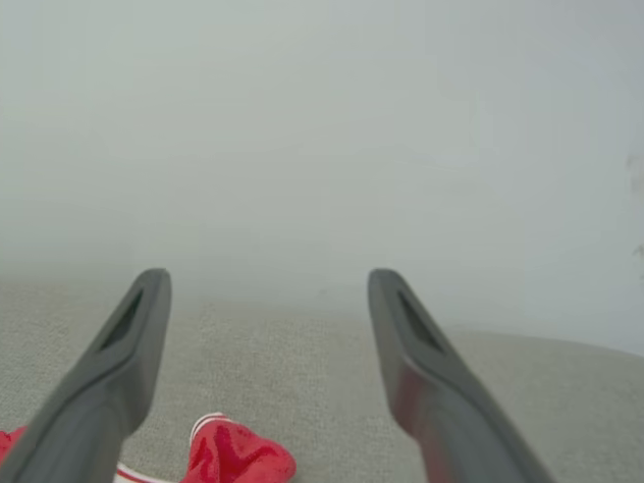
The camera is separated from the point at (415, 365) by 8.5 centimetres.
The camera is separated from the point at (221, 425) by 26.4 centimetres.
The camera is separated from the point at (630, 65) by 50.1 centimetres.
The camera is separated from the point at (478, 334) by 45.0 centimetres.
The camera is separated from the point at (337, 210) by 58.1 centimetres.
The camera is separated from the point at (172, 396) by 32.2 centimetres.
